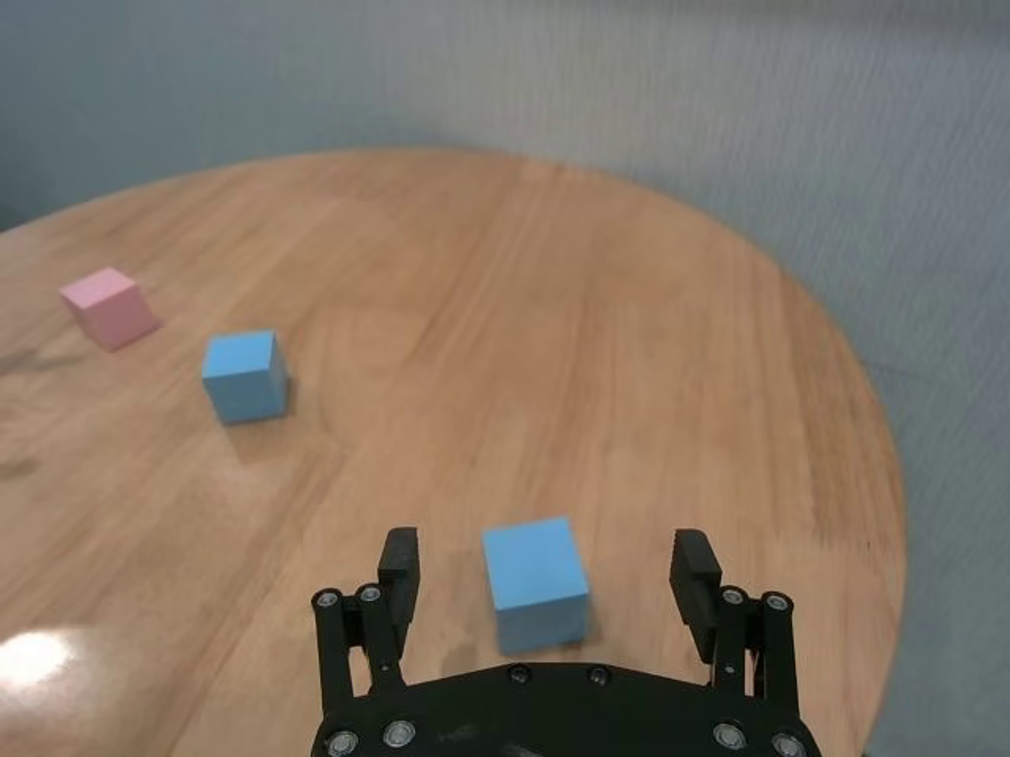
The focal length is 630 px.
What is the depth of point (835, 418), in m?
0.287
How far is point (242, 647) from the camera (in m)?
0.215
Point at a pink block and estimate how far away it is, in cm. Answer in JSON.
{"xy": [106, 303], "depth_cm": 33.1}
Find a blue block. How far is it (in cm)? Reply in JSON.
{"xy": [534, 566], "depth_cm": 20.1}
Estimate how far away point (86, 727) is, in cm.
19.7
